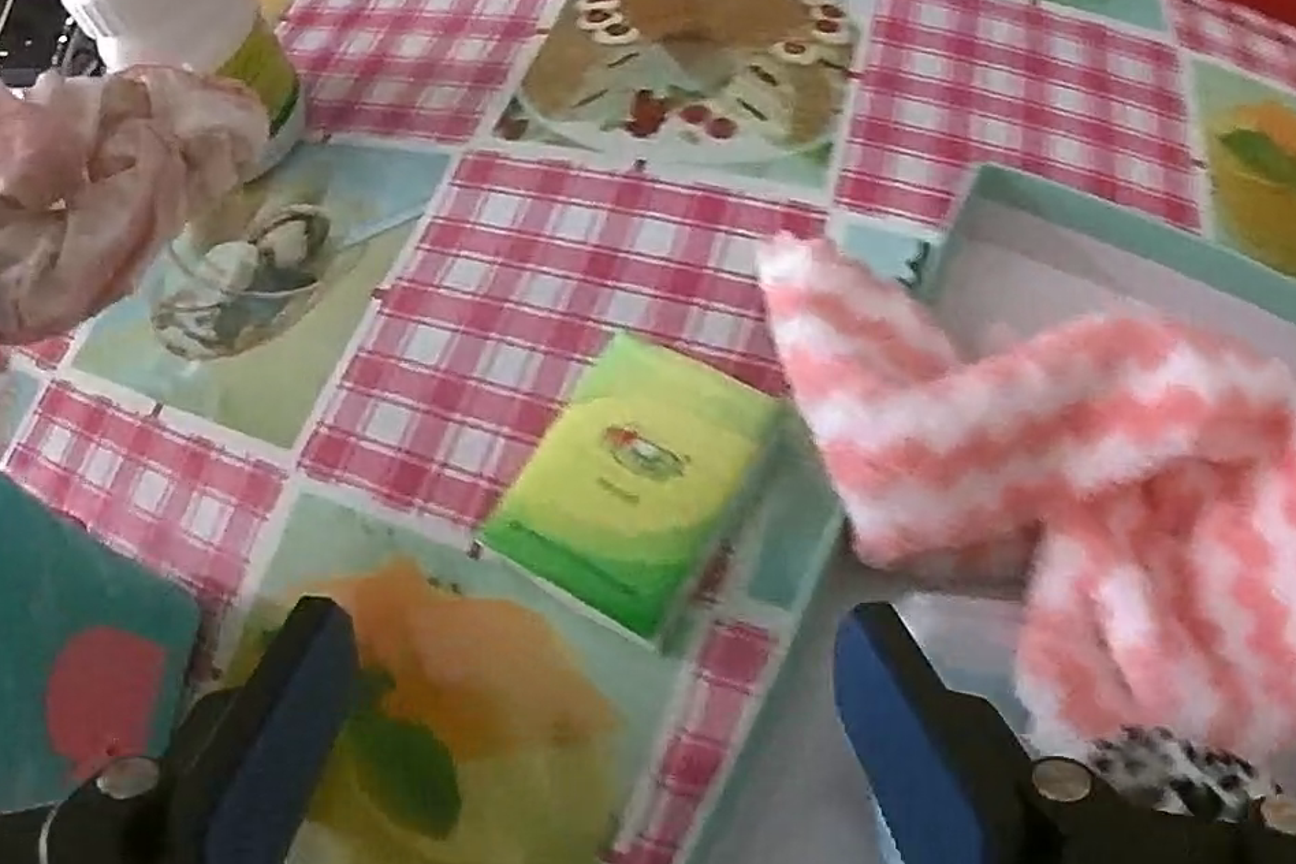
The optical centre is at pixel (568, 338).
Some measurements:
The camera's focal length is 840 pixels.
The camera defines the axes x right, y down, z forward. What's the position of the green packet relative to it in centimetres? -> (1.2, 2.3, 18.4)
